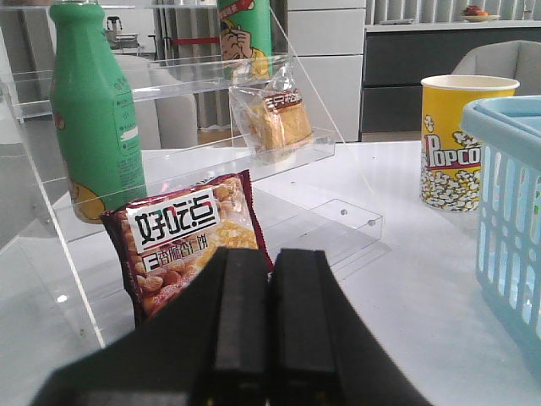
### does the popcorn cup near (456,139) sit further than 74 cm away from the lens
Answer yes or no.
No.

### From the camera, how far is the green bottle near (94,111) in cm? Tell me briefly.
33.3 cm, roughly.

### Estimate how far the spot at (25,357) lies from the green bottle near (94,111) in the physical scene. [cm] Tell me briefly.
I get 22.0 cm.

